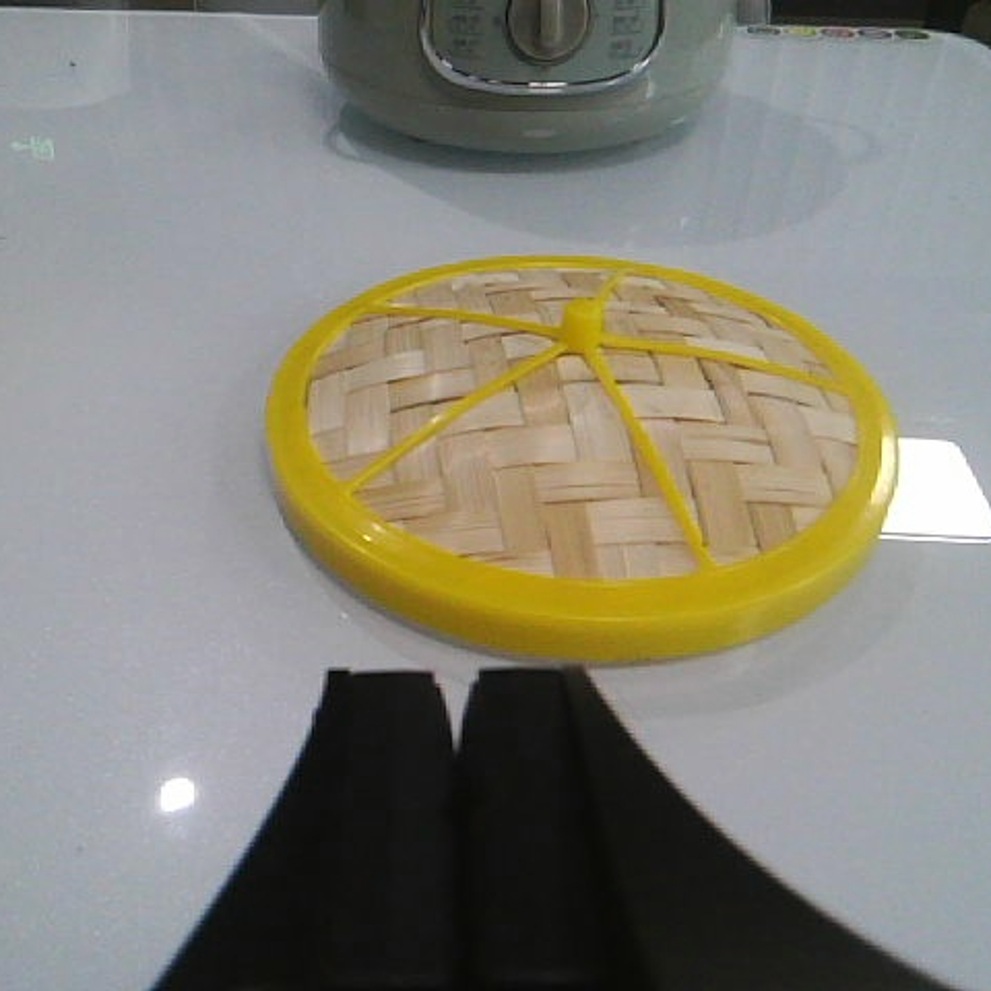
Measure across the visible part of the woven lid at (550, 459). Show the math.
Actual size ≈ 20.9 cm
Edges: (271, 459), (897, 459)
Apparent size = 897 - 271 = 626 px
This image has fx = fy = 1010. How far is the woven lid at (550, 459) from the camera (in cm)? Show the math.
Depth = focal length * actual size / apparent size = 1010 * 20.9 / 626 = 33.7 cm
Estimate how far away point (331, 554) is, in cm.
31.7
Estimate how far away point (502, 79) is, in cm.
52.0
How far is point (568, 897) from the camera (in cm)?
7.9
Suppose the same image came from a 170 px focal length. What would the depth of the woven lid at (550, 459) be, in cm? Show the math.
Depth = focal length * actual size / apparent size = 170 * 20.9 / 626 = 5.7 cm
